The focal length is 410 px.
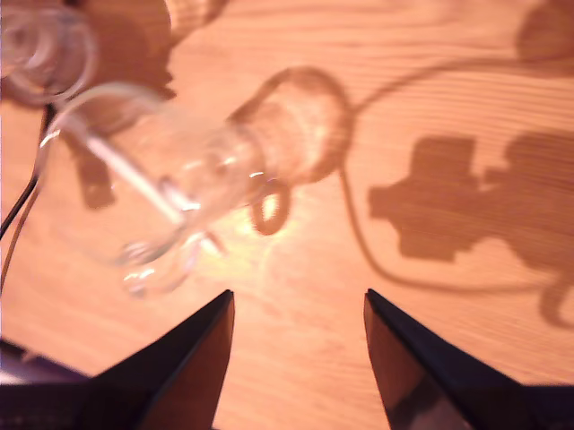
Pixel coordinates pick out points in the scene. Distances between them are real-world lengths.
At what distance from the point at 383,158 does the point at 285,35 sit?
90 mm

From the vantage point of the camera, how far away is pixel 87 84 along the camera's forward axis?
0.878ft

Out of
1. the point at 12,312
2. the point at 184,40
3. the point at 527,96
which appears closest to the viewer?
the point at 527,96

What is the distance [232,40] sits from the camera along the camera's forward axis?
24.1cm

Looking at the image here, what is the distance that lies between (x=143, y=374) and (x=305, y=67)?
195mm

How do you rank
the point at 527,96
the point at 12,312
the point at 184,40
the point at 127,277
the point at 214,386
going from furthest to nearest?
the point at 12,312, the point at 127,277, the point at 184,40, the point at 527,96, the point at 214,386

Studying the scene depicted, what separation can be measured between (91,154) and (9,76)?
8.1cm

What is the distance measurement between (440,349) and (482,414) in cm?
2.6

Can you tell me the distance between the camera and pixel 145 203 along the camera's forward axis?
0.272 m

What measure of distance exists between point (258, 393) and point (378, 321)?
193 millimetres

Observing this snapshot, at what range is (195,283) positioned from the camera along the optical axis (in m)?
0.273

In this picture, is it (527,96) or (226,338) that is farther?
(527,96)

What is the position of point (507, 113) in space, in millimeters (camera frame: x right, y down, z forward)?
(111, -53, 213)

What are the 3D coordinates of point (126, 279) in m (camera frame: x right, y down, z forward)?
(-0.116, 0.045, 0.285)

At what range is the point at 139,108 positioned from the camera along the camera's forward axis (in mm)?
262

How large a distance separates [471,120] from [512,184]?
1.59 inches

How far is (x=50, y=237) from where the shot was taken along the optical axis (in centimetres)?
29.4

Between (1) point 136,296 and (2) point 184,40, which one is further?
(1) point 136,296

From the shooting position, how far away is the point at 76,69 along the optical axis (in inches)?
10.54

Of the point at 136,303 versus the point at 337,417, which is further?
the point at 136,303

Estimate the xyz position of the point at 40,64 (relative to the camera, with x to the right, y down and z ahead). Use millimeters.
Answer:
(-168, -100, 273)

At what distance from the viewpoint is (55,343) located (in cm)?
30.9

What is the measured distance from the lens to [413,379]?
92 mm
